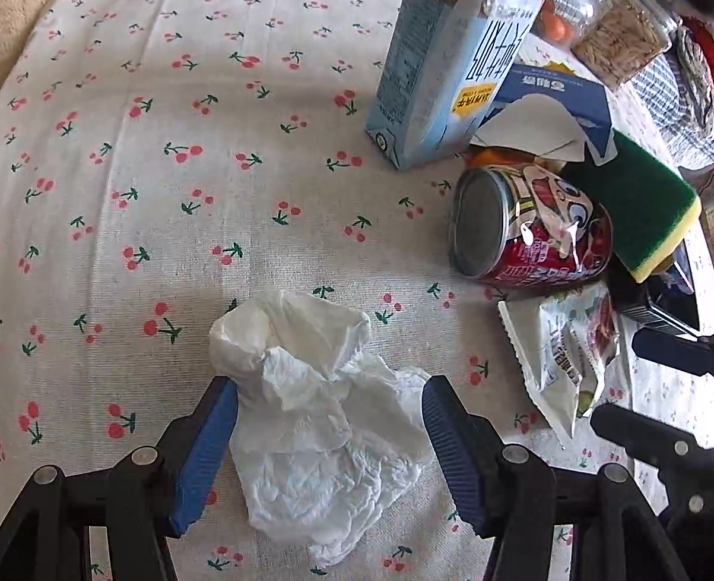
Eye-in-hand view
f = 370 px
> So how far away from us is the spot at pixel (x=210, y=110) in this picture, in metres? Format: JSON
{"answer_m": 0.160}
> What is the distance between the camera and the cherry-print bench at pixel (x=154, y=139), in metres? Format: JSON
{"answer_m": 0.147}
> What is the distance between the camera and the red can at pixel (x=533, y=229), in metres? Format: JSON
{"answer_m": 0.140}
> Between the red can at pixel (x=533, y=229) and the milk carton at pixel (x=450, y=50), what's the distance, in metres? Format: JSON
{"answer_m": 0.080}
> From where the camera stands, is the milk carton at pixel (x=450, y=50) or the spot at pixel (x=181, y=0) closer? Format: JSON
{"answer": "milk carton at pixel (x=450, y=50)"}
> Which is nearest the camera out of the spot at pixel (x=313, y=349) and the spot at pixel (x=276, y=145)? Format: JSON
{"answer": "spot at pixel (x=313, y=349)"}
> Camera-to-crumpled tissue at pixel (x=320, y=425) range, in metres? Format: JSON
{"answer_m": 0.120}
> Q: distance between the cherry-print bench at pixel (x=154, y=139) and the crumpled tissue at pixel (x=320, y=425), in metres? Format: JSON
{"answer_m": 0.151}
